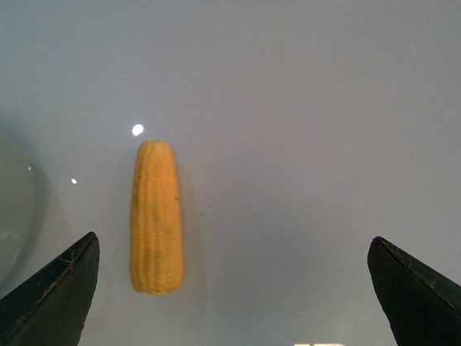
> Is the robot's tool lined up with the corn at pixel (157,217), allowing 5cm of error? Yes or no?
No.
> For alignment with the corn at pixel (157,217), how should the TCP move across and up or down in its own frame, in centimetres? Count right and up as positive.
(-5.4, -11.9)
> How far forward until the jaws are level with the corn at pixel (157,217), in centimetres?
16.8
